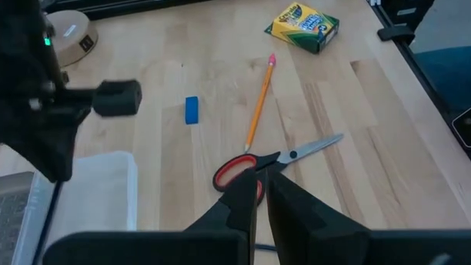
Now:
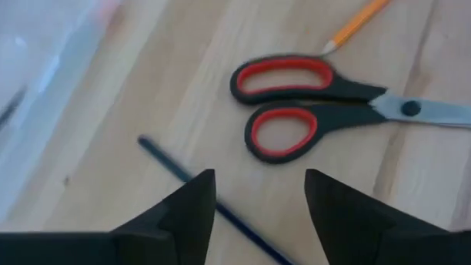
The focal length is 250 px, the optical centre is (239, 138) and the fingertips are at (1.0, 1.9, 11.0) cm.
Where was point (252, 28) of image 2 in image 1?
[209, 155]
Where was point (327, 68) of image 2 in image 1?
[251, 156]
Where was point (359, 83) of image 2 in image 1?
[268, 155]
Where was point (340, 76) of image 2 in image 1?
[259, 156]
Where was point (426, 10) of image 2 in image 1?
[276, 111]
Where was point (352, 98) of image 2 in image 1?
[269, 163]
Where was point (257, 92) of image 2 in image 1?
[227, 182]
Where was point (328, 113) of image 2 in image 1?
[263, 175]
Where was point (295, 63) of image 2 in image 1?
[237, 161]
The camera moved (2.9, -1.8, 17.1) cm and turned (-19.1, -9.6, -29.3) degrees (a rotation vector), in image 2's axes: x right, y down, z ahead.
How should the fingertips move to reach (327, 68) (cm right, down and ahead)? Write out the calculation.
In image 1: (251, 156)
Lens distortion: small
Corrected for the turn = (251, 156) rotated by (19.1, 9.6, 29.3) degrees = (304, 89)
Disparity in x = 304 - 327 = -23 px
Pixels from centre = 304 - 239 = 65 px
Depth = (focal length × move right - pixels from centre × move ahead) / disparity = (250 × 2.9 - 65 × 17.1) / (-23) = (725 - 1111.5) / (-23) = -386.5 / (-23) = 16.8 cm
Right of the camera = (x - centre x) × depth / focal length = (327 - 239) × 16.8 / 250 = 5.9 cm
Down from the camera = (y - centre y) × depth / focal length = (68 - 138) × 16.8 / 250 = -4.7 cm
From the fingertips = (right, down, depth) - fingertips = (5.9, -4.7, 16.8) - (1.0, 1.9, 11.0) = (4.9, -6.6, 5.8) cm
Between the fingers? no
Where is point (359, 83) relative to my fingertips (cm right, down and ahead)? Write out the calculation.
In image 1: (268, 155)
Lens distortion: small
Corrected for the turn = (268, 155) rotated by (19.1, 9.6, 29.3) degrees = (320, 97)
Disparity in x = 320 - 359 = -39 px
Pixels from centre = 320 - 239 = 81 px
Depth = (focal length × move right - pixels from centre × move ahead) / disparity = (250 × 2.9 - 81 × 17.1) / (-39) = (725 - 1385.1) / (-39) = -660.1 / (-39) = 16.9 cm
Right of the camera = (x - centre x) × depth / focal length = (359 - 239) × 16.9 / 250 = 8.1 cm
Down from the camera = (y - centre y) × depth / focal length = (83 - 138) × 16.9 / 250 = -3.7 cm
From the fingertips = (right, down, depth) - fingertips = (8.1, -3.7, 16.9) - (1.0, 1.9, 11.0) = (7.1, -5.6, 5.9) cm
Between the fingers? no
